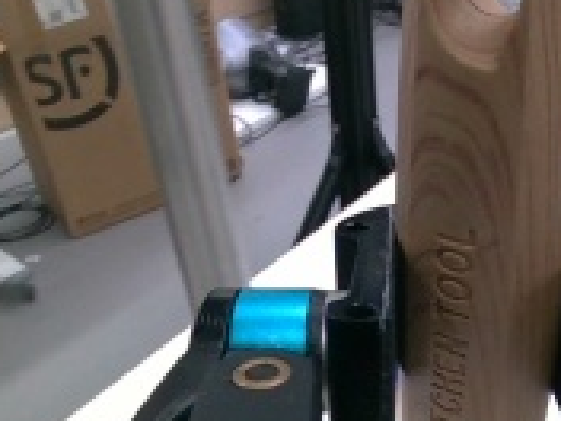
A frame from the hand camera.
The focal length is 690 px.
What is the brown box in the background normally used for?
Packing and shipping goods
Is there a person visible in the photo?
No
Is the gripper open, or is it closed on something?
Closed on something wooden
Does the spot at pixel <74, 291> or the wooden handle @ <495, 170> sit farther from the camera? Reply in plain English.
The farther one is the spot at pixel <74, 291>.
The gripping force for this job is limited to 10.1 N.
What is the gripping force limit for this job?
10.1 N
